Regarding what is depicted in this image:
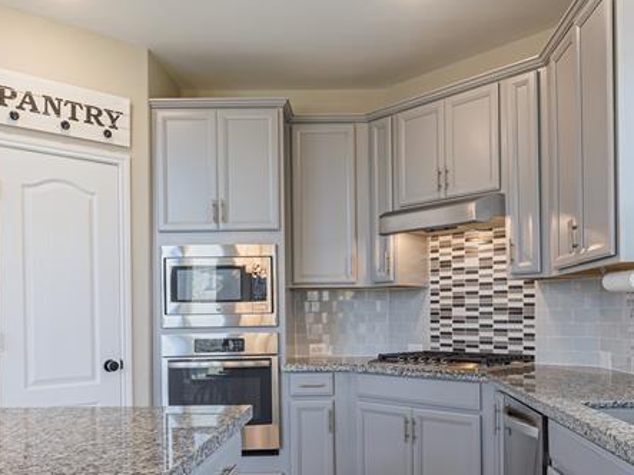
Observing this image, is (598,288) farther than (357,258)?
No

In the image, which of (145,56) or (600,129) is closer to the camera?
(600,129)

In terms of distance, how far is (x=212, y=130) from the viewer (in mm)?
3723

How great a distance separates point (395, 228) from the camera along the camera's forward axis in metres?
3.54

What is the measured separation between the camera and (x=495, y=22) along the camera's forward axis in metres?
3.35

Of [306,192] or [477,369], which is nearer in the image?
[477,369]

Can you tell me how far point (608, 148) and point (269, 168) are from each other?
2.05 m

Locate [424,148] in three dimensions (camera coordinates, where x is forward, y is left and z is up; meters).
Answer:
(3.52, -0.65, 0.50)

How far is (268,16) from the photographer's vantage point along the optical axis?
11.0 feet

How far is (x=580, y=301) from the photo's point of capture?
9.74ft

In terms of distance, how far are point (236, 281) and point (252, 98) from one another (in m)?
1.19

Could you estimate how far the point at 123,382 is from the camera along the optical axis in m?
3.42

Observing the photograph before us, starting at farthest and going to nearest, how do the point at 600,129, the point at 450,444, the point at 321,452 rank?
the point at 321,452, the point at 450,444, the point at 600,129

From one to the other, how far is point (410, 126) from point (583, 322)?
152 centimetres

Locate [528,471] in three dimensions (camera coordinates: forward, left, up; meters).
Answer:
(1.95, -0.76, -0.83)

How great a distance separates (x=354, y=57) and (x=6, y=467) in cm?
322

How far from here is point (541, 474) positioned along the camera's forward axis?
1827 mm

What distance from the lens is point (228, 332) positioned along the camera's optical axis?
11.6 ft

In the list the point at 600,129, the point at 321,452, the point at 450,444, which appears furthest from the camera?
the point at 321,452

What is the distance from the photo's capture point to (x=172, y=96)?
4262 mm

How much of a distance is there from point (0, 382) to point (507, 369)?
2546 mm

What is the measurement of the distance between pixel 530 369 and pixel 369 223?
139 cm

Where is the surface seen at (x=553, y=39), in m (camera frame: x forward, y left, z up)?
(2.72, -1.07, 0.87)
